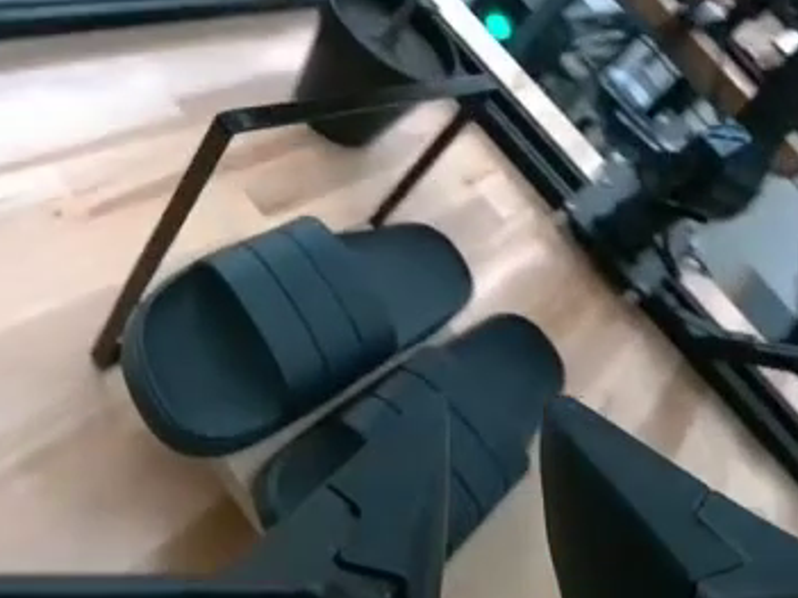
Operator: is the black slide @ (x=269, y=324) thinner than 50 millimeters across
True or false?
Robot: False
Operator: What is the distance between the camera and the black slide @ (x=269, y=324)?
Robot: 35.3 centimeters
